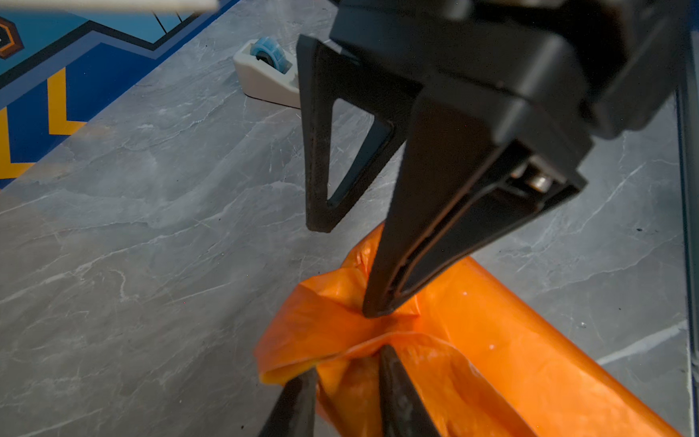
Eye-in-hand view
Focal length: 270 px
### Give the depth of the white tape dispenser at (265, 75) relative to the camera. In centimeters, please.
34.1 centimetres

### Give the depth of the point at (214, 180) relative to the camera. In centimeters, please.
31.5 centimetres

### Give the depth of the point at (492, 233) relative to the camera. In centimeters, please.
9.2 centimetres

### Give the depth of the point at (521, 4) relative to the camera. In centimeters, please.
5.2 centimetres

